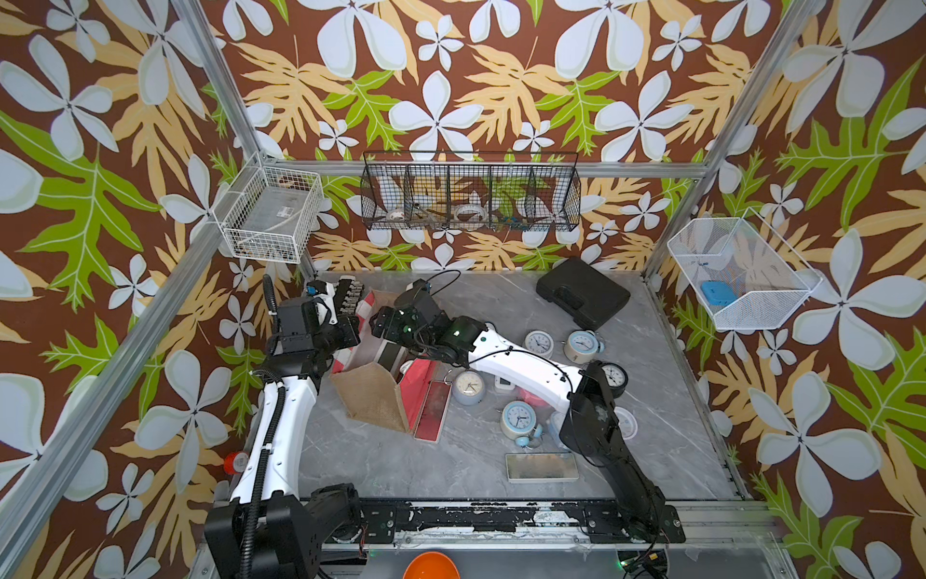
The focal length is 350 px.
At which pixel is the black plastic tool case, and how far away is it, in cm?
(590, 296), 109.1 cm
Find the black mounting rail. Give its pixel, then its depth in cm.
(598, 521), 75.6 cm
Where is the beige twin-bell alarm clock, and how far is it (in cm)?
(585, 343), 100.0 cm
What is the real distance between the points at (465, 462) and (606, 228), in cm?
82.1
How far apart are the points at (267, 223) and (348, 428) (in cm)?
53.7
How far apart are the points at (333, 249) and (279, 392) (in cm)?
77.4
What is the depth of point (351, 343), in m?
0.714
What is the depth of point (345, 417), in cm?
90.4
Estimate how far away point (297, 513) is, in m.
0.407
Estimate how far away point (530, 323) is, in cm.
109.8
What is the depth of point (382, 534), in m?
0.743
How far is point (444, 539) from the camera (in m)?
0.745
